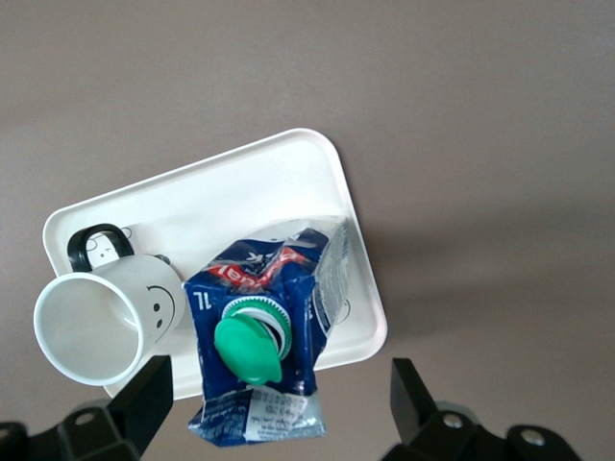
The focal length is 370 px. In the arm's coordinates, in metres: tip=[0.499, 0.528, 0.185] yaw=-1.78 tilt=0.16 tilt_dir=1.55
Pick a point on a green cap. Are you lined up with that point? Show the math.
Green cap: at (244, 345)
Where the gripper would land: (285, 367)
Gap right in the image ≈ -0.014 m
Gap up in the image ≈ 0.016 m
Image right, in the arm's axes = (cos(yaw), sin(yaw)) = (cos(-1.78), sin(-1.78)) = (-0.208, -0.978)
Image up, in the arm's axes = (-sin(yaw), cos(yaw)) = (0.978, -0.208)
Move = gap right · image right + gap up · image up = -0.014 · (-0.208, -0.978) + 0.016 · (0.978, -0.208) = (0.019, 0.010) m
New position = tip + move = (0.499, 0.528) + (0.019, 0.010) = (0.518, 0.538) m
Distance to move = √(0.019² + 0.010²) = 0.021 m
Lined up (within 0.02 m)? 0.021 ≥ 0.02, so no
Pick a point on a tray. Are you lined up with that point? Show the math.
Tray: at (184, 213)
Where the gripper would land: (285, 367)
Gap right in the image ≈ -0.137 m
Gap up in the image ≈ 0.050 m
Image right, in the arm's axes = (cos(yaw), sin(yaw)) = (cos(-1.78), sin(-1.78)) = (-0.208, -0.978)
Image up, in the arm's axes = (-sin(yaw), cos(yaw)) = (0.978, -0.208)
Move = gap right · image right + gap up · image up = -0.137 · (-0.208, -0.978) + 0.050 · (0.978, -0.208) = (0.077, 0.124) m
New position = tip + move = (0.499, 0.528) + (0.077, 0.124) = (0.576, 0.652) m
Distance to move = √(0.077² + 0.124²) = 0.146 m
Lined up (within 0.02 m)? 0.146 ≥ 0.02, so no
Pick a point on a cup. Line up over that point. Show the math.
Cup: at (103, 316)
Where the gripper would land: (285, 367)
Gap right in the image ≈ -0.207 m
Gap up in the image ≈ -0.043 m (measured in the arm's xy plane; from this camera angle, the point appears above the landing spot)
Image right, in the arm's axes = (cos(yaw), sin(yaw)) = (cos(-1.78), sin(-1.78)) = (-0.208, -0.978)
Image up, in the arm's axes = (-sin(yaw), cos(yaw)) = (0.978, -0.208)
Move = gap right · image right + gap up · image up = -0.207 · (-0.208, -0.978) + (-0.043) · (0.978, -0.208) = (0.001, 0.211) m
New position = tip + move = (0.499, 0.528) + (0.001, 0.211) = (0.500, 0.739) m
Distance to move = √(0.001² + 0.211²) = 0.211 m
Lined up before moving (within 0.02 m)? 0.211 ≥ 0.02, so no
